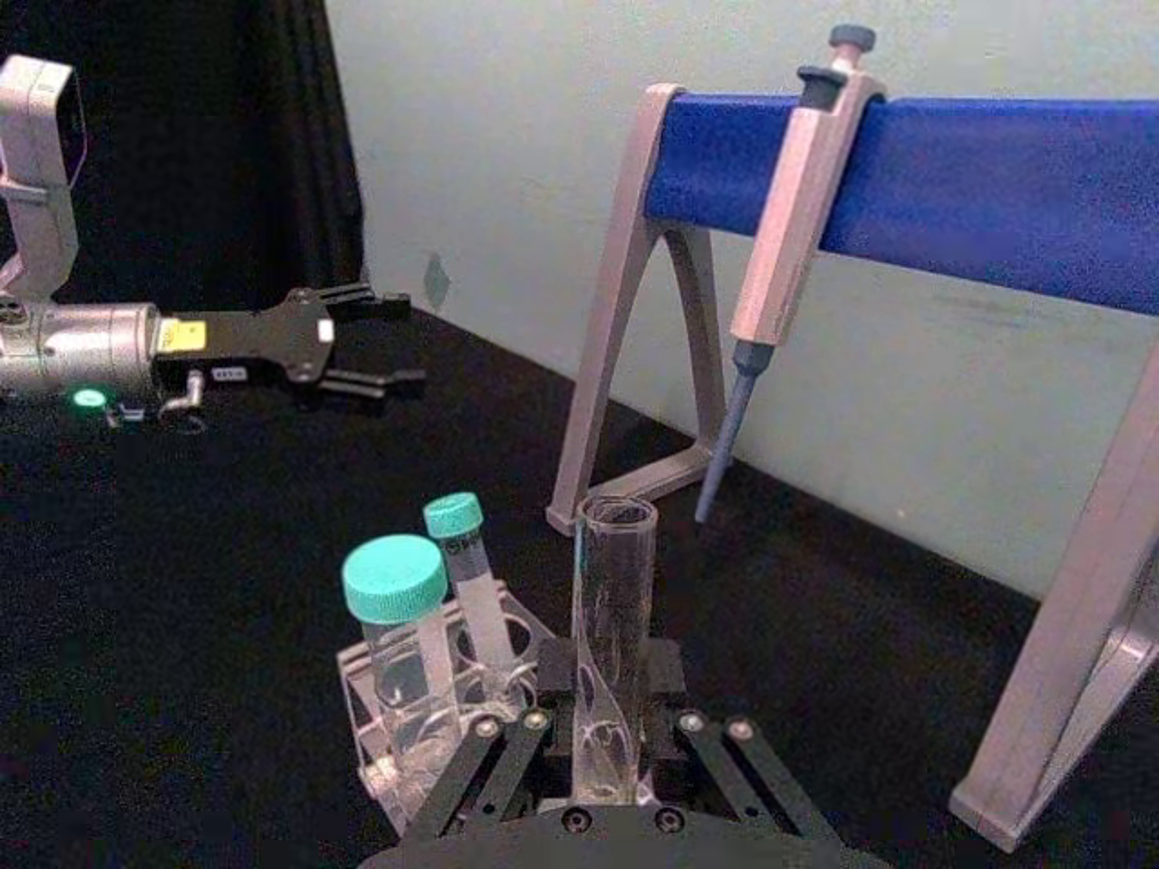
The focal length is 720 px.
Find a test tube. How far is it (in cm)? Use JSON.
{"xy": [598, 743], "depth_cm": 14.8}
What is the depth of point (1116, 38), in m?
0.32
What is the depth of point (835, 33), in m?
0.29
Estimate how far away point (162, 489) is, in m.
0.54
